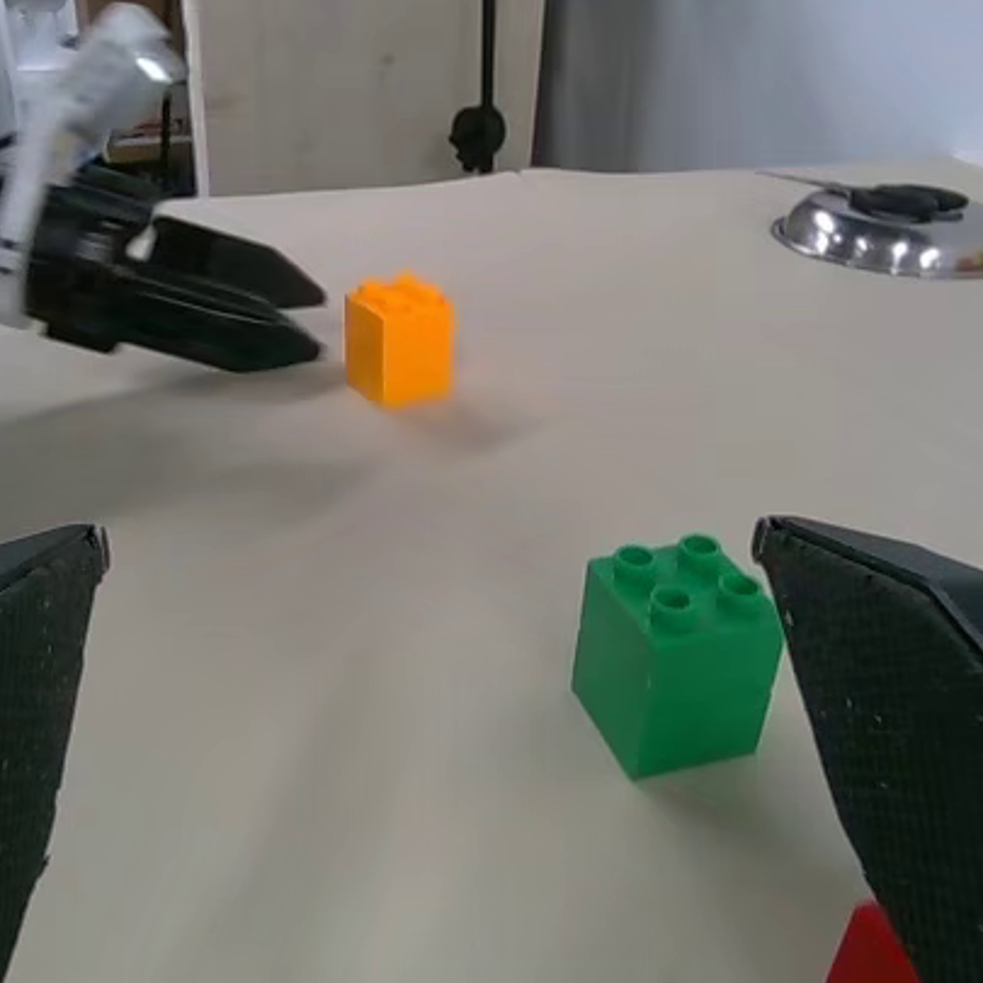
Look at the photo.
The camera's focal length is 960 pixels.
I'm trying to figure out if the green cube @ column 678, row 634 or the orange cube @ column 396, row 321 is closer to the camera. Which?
the green cube
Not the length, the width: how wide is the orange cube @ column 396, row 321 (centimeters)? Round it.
about 4 centimeters
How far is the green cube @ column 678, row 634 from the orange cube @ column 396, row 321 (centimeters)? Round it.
about 19 centimeters
